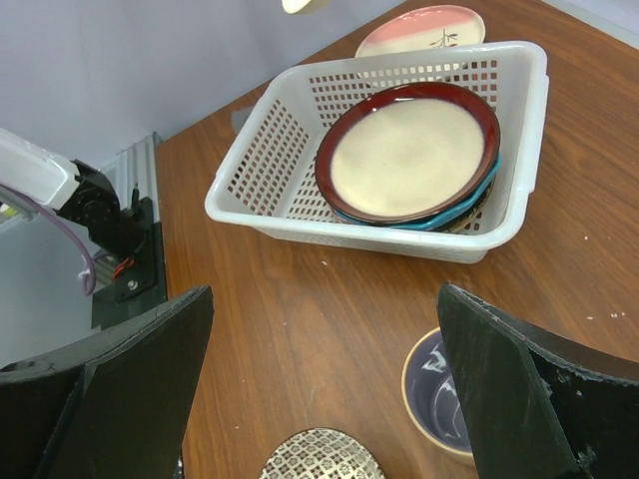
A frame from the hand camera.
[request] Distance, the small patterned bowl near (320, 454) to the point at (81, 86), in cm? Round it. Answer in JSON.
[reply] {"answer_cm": 74}
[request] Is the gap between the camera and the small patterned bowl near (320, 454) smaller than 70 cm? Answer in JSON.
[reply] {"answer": true}
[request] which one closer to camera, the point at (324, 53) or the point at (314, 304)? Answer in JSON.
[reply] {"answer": "point at (314, 304)"}
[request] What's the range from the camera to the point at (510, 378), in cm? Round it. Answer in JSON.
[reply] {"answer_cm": 9}
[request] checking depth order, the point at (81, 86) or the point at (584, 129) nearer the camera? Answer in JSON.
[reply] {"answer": "point at (584, 129)"}
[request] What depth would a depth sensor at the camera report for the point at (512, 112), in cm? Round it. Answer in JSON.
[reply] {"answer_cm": 45}
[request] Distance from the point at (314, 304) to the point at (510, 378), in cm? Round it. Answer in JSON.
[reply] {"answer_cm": 38}
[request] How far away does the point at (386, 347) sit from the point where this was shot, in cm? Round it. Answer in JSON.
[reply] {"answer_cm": 40}
